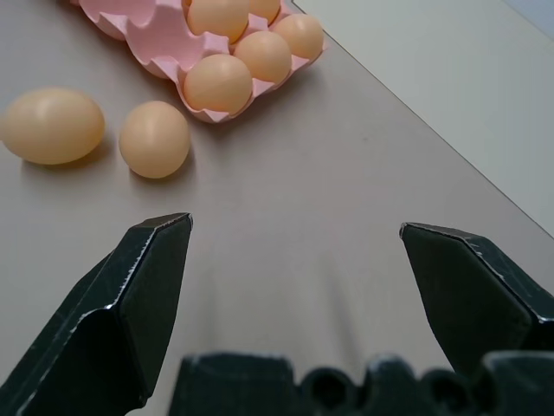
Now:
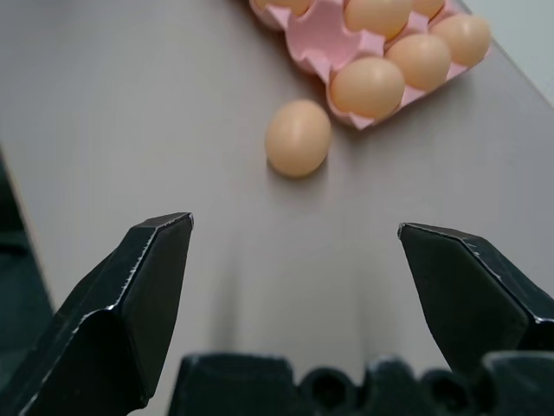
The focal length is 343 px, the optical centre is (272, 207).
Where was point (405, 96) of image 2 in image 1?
[256, 89]
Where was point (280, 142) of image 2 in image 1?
[136, 146]
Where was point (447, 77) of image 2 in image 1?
[292, 69]
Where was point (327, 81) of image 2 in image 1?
[177, 81]
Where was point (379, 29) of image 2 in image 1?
[222, 31]
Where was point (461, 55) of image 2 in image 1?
[301, 49]
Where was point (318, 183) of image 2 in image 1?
[188, 182]
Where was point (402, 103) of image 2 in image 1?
[253, 95]
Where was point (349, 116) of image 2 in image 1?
[204, 112]
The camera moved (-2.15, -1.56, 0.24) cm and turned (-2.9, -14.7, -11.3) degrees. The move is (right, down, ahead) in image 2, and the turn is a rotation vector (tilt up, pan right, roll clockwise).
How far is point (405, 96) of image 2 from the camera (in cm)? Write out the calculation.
In image 1: (256, 89)
Lens distortion: small
Corrected for the turn = (256, 89) rotated by (2.9, 14.7, 11.3) degrees = (372, 73)
Parallax in x = 372 − 405 = -33 px
Pixels from centre = 372 − 272 = 100 px
Depth = (focal length × move right − pixels from centre × move ahead) ÷ parallax = (343 × (-2.15) − 100 × 0.24) ÷ (-33) = (-737.45 − 24) ÷ (-33) = -761.45 ÷ (-33) = 23.1 cm
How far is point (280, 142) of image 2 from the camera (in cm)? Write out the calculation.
In image 1: (136, 146)
Lens distortion: small
Corrected for the turn = (136, 146) rotated by (2.9, 14.7, 11.3) degrees = (244, 116)
Parallax in x = 244 − 280 = -36 px
Pixels from centre = 244 − 272 = -28 px
Depth = (focal length × move right − pixels from centre × move ahead) ÷ parallax = (343 × (-2.15) − (-28) × 0.24) ÷ (-36) = (-737.45 − (-6.72)) ÷ (-36) = -730.73 ÷ (-36) = 20.3 cm
